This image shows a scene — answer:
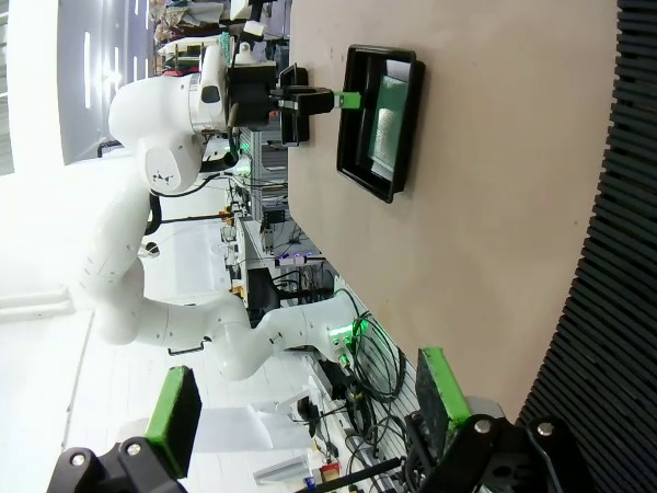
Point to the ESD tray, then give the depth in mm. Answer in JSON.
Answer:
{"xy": [352, 145], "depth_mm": 608}

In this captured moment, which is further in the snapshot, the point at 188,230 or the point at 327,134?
the point at 188,230

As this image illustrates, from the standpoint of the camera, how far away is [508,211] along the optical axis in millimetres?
335

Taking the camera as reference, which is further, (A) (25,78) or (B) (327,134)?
(A) (25,78)

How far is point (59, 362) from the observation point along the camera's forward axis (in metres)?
3.256

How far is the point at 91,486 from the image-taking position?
0.251 feet

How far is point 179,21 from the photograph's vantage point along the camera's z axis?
4.205 meters

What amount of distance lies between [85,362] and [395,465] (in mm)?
3738

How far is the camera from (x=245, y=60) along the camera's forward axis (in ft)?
1.578

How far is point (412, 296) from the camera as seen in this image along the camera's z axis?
51.8cm

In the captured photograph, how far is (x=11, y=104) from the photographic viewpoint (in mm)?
2935

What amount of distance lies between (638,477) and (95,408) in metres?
3.751

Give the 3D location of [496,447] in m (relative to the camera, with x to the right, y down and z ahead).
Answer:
(0.043, 0.051, 0.086)

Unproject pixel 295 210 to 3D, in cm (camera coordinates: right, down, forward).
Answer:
(-8.6, -9.2, 102.2)

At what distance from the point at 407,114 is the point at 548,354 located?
31.1 cm

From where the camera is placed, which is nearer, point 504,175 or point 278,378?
point 504,175

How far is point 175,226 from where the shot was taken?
273.7 cm

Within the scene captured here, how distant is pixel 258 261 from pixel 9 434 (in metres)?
2.757
